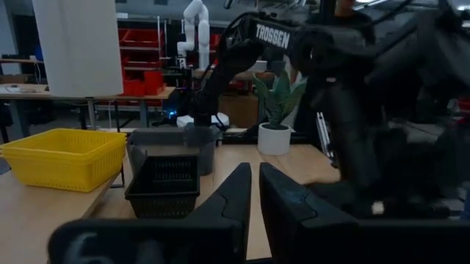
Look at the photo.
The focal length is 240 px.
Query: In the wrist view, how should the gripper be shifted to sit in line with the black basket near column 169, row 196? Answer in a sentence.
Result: Adjust 11.8 centimetres to the left and 16.5 centimetres down.
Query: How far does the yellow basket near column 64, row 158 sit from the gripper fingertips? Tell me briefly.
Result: About 39.3 centimetres from the yellow basket near column 64, row 158.
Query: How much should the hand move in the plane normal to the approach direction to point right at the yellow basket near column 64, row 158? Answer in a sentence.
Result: The in-plane displacement from the gripper axis to the yellow basket near column 64, row 158 amounts to 28.8 centimetres to the left and 11.0 centimetres down.
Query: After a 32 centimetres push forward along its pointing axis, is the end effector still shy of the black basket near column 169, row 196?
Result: No.
